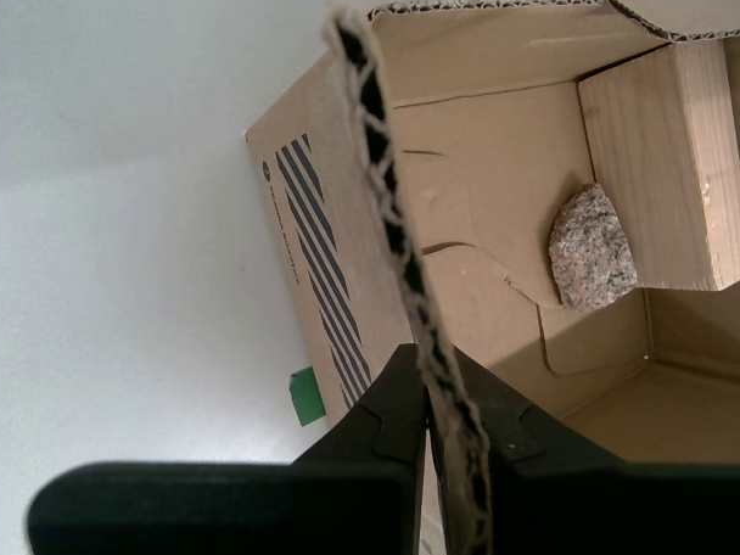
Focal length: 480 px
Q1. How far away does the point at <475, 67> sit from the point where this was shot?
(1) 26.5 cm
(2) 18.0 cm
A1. (2) 18.0 cm

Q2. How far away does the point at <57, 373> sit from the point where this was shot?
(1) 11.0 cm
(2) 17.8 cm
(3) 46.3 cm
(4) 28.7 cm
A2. (2) 17.8 cm

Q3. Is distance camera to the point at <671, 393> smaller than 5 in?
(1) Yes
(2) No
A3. (2) No

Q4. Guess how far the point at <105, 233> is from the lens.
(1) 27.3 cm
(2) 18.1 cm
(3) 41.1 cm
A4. (2) 18.1 cm

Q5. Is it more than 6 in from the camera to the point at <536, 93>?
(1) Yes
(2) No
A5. (1) Yes

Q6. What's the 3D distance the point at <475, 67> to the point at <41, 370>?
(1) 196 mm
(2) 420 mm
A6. (1) 196 mm

